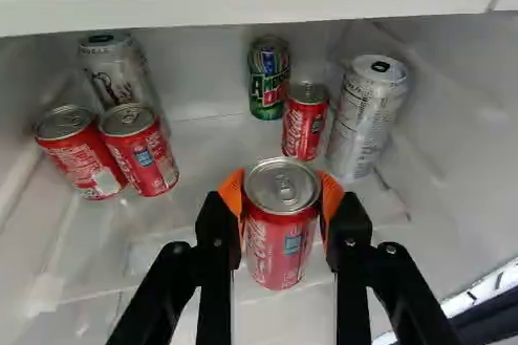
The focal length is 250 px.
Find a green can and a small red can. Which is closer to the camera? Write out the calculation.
Green can: pixel (270, 80), depth ≈ 36.7 cm
Small red can: pixel (304, 124), depth ≈ 31.4 cm
Compare the depths: 31.4 < 36.7
Closer to the camera: small red can
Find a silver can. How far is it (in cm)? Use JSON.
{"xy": [116, 70], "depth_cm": 26.9}
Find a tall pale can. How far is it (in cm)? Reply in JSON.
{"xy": [366, 119], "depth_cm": 25.8}
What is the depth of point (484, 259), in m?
0.217
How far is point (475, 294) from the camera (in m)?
0.244
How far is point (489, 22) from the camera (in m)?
0.178
